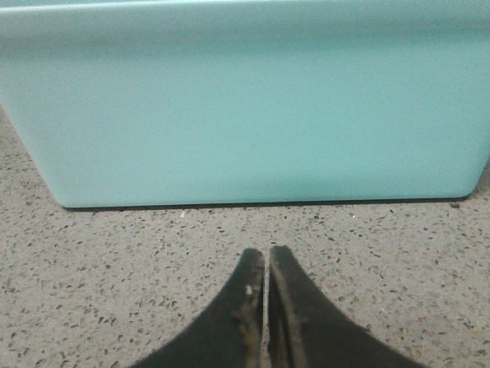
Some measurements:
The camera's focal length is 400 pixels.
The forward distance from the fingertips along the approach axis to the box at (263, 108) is 82 mm.
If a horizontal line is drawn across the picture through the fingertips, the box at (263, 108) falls above it.
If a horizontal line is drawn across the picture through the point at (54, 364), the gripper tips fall above it.
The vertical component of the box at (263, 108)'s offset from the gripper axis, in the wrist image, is 39 mm up.
